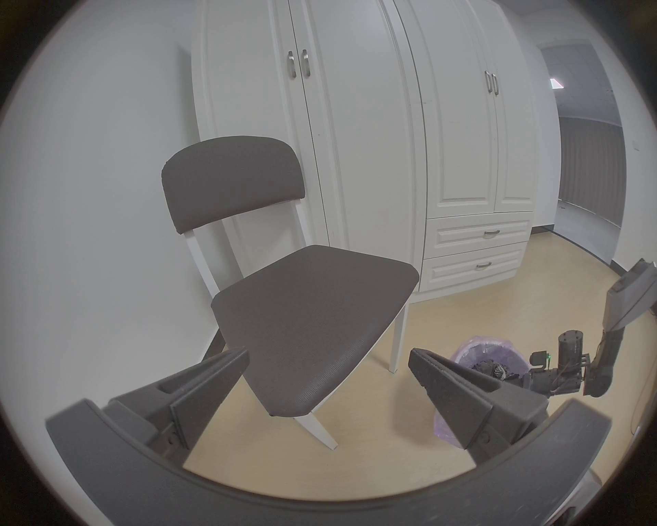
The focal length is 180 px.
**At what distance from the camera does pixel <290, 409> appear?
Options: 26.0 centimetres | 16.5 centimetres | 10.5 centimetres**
16.5 centimetres

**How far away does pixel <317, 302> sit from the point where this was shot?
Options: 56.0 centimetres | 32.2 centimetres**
32.2 centimetres

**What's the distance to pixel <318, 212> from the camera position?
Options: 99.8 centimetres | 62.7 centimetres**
62.7 centimetres

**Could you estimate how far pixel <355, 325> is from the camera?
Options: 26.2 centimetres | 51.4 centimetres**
26.2 centimetres

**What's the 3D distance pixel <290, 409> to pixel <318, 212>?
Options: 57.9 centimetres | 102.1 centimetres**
57.9 centimetres

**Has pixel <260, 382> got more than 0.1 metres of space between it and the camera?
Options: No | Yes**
Yes

